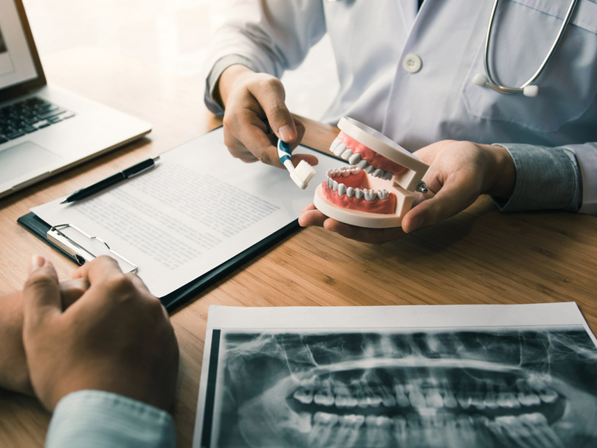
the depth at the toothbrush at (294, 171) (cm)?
52.1 centimeters
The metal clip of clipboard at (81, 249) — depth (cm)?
49.5 centimeters
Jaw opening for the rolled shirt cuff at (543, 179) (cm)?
5.8 centimeters
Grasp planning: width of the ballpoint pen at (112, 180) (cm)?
0.9 centimeters
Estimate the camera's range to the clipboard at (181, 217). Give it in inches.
21.3 inches
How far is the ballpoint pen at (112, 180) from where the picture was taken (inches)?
22.8 inches
